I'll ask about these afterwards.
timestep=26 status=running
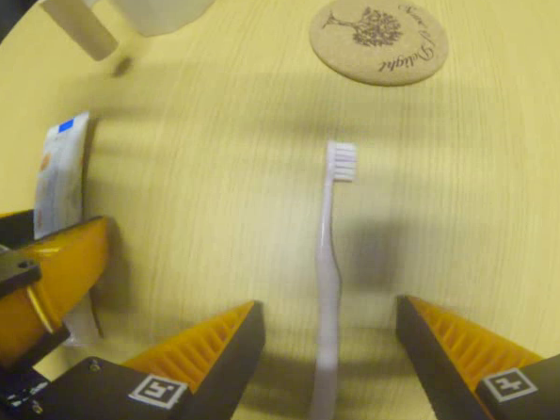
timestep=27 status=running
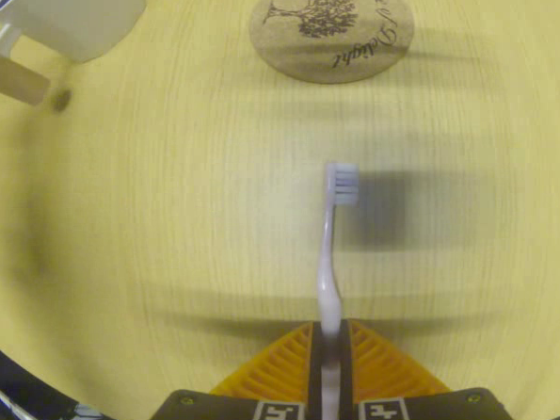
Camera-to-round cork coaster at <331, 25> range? Approximately 0.137 metres.
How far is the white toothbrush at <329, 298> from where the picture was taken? It's roughly 0.140 metres from the lens.
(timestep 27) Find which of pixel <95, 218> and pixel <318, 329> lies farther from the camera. It's pixel <95, 218>.
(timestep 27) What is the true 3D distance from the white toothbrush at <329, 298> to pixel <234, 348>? approx 0.066 metres
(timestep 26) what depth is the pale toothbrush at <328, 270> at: The camera is 0.146 metres from the pale toothbrush at <328, 270>.
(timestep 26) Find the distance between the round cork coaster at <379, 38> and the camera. I'd say 0.158 metres.
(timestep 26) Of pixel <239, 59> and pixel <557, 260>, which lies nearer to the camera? That's pixel <557, 260>.
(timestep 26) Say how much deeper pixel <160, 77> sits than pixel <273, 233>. By about 0.029 metres.
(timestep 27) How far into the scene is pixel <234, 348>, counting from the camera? The camera is 0.154 metres from pixel <234, 348>.
